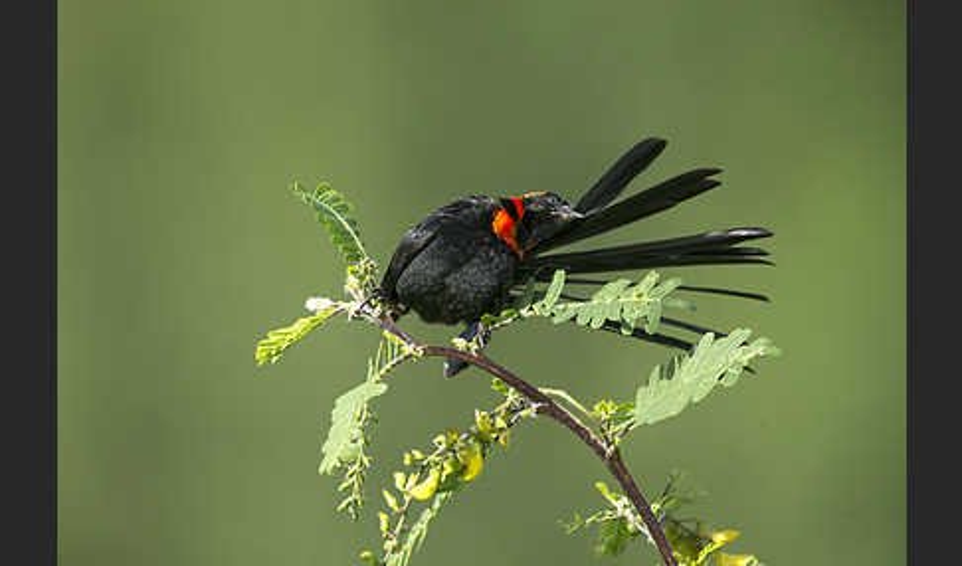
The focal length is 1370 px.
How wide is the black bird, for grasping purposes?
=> 73 millimetres
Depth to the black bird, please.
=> 666 millimetres
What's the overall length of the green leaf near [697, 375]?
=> 62 millimetres
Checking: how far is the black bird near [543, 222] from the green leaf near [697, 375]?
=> 137 millimetres
